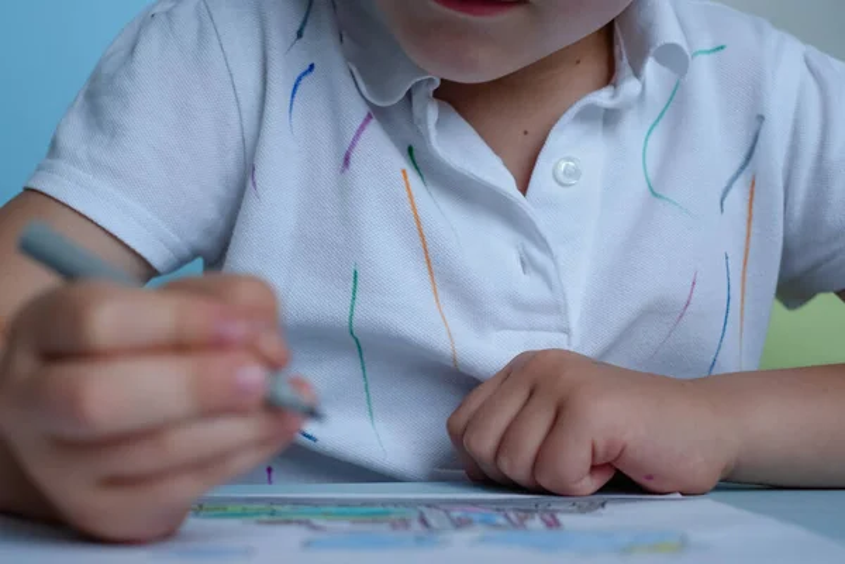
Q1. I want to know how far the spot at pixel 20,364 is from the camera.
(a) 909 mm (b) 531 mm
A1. b

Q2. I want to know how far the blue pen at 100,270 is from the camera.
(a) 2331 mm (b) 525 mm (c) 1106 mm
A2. b

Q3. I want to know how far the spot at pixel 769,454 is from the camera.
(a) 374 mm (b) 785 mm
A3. b

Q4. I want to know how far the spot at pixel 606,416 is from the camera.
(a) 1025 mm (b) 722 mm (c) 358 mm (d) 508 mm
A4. b

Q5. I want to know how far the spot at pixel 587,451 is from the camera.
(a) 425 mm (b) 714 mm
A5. b

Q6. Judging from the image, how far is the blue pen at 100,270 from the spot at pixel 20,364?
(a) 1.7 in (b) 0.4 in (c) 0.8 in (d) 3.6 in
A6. a

